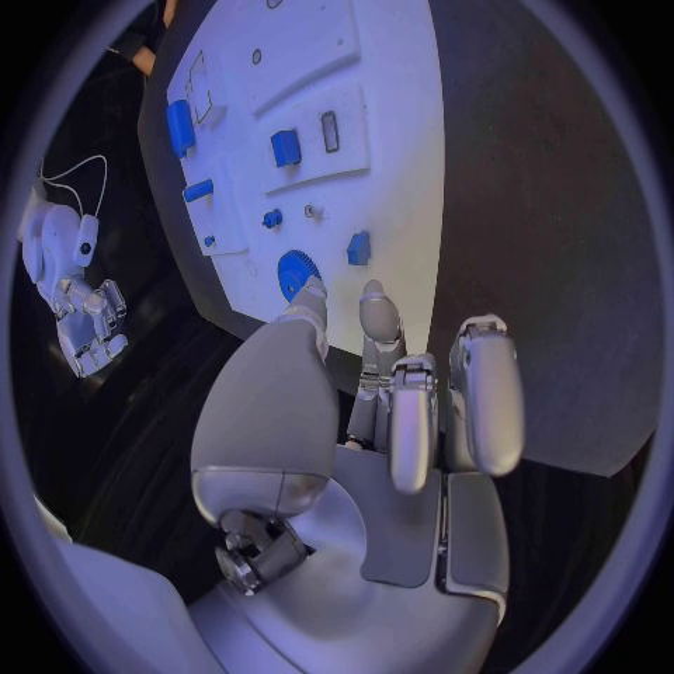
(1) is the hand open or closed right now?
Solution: Partly open, fingers curled
(2) Which object has the greater depth, the gear at x=296, y=268 or the spot at pixel x=176, y=434? Tell me briefly.
Solution: The spot at pixel x=176, y=434 is deeper.
(3) which of the spot at pixel x=398, y=260 and the spot at pixel x=219, y=277 does the camera see from farther away
Tell me briefly.
Solution: The spot at pixel x=219, y=277, it's more distant.
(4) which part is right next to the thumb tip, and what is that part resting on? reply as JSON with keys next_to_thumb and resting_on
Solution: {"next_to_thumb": "large blue gear", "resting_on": "white tabletop"}
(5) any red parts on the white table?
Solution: No, none in view
